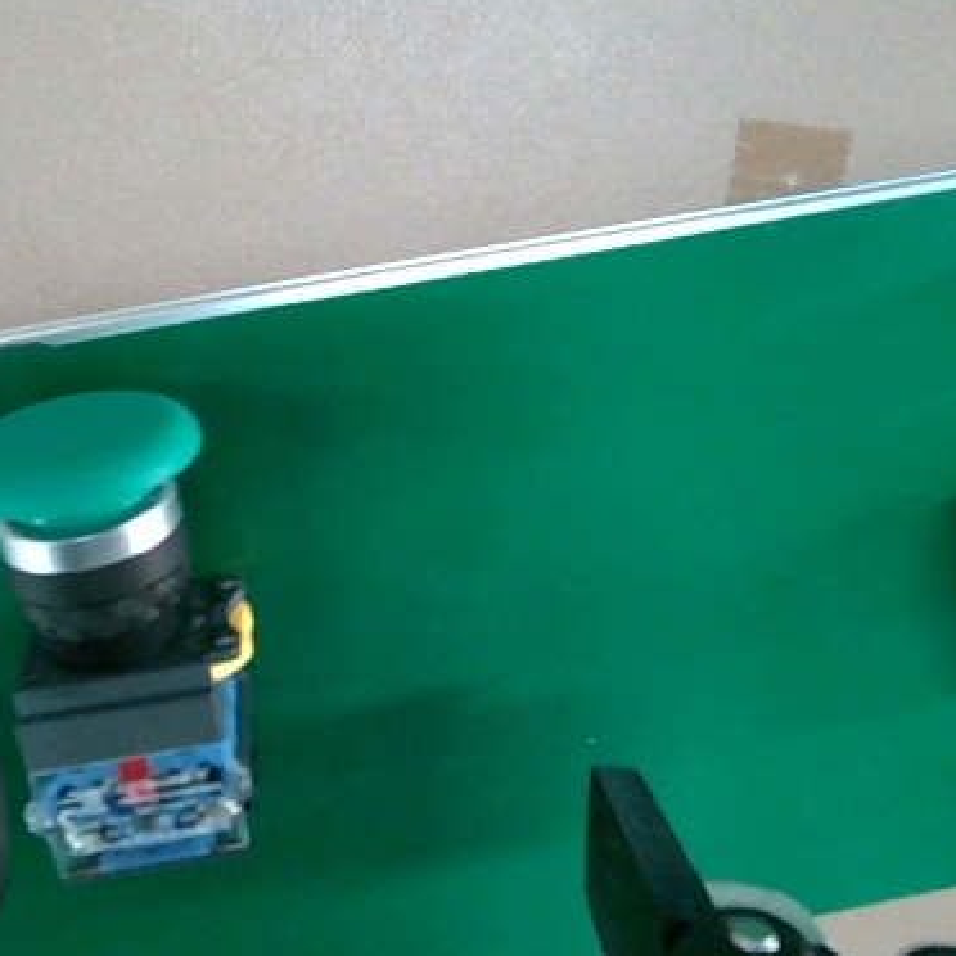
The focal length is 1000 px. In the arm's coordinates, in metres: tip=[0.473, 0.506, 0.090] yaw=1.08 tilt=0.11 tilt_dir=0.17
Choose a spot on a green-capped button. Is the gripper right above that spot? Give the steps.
Green-capped button: pixel (114, 646)
Where the gripper would land: (304, 716)
Offset right in the image ≈ -0.030 m
Offset up in the image ≈ 0.026 m
Image right, in the arm's axes = (cos(yaw), sin(yaw)) = (cos(1.08), sin(1.08)) = (0.471, 0.882)
Image up, in the arm's axes = (-sin(yaw), cos(yaw)) = (-0.882, 0.471)
Move = offset right · image right + offset up · image up = -0.030 · (0.471, 0.882) + 0.026 · (-0.882, 0.471) = (-0.037, -0.014) m
Target = tip + move = (0.473, 0.506) + (-0.037, -0.014) = (0.436, 0.492) m
Length of the move = √((-0.037)² + (-0.014)²) = 0.040 m
Lined up (within 0.02 m)? 0.040 ≥ 0.02, so no
